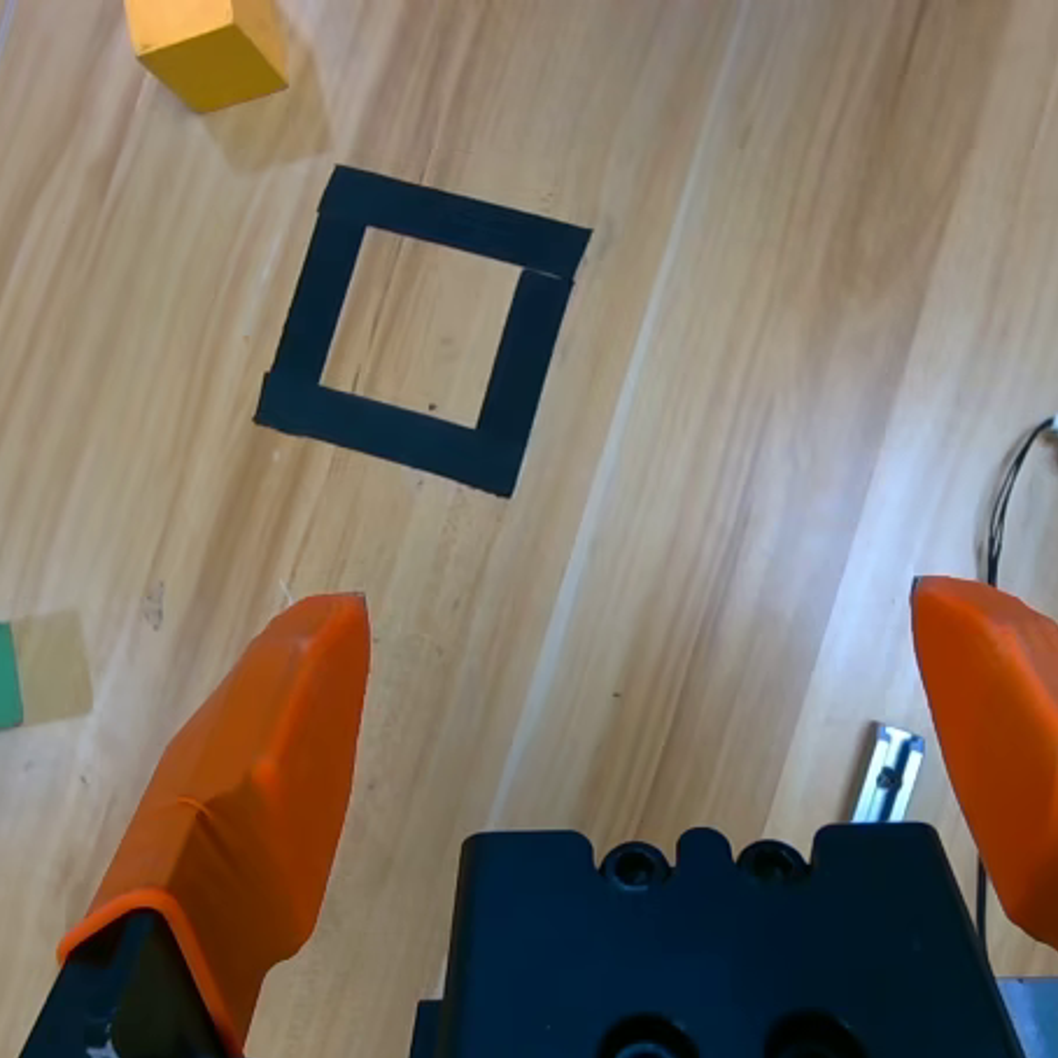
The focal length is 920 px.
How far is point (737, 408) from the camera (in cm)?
32.0
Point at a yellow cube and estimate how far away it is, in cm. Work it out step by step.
Position in the image: (206, 47)
Endpoints: (136, 57), (287, 57)
Apparent size = 287 - 136 = 151 px
Real size ≈ 5.4 cm
Distance from the camera = focal length · real size / apparent size = 920 · 5.4 / 151 = 32.9 cm
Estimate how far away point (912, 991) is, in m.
0.07
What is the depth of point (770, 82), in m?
0.33
